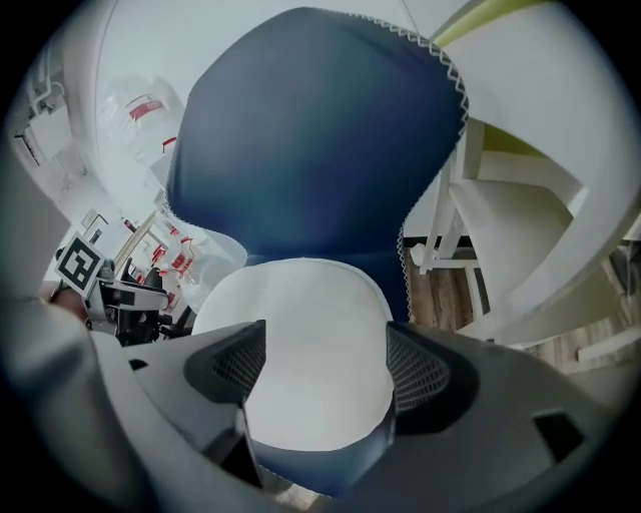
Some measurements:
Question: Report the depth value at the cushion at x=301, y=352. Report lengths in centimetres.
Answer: Estimated at 19.4cm.

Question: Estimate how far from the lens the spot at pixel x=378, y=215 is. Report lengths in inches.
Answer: Close to 7.9in.

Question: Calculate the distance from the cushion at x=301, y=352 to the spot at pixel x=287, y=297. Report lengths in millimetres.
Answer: Straight line: 95mm.

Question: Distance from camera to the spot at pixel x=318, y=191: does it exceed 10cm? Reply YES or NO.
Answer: YES

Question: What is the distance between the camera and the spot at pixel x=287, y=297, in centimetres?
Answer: The camera is 25.5cm from the spot at pixel x=287, y=297.

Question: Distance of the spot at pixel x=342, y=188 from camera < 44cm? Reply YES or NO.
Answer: YES

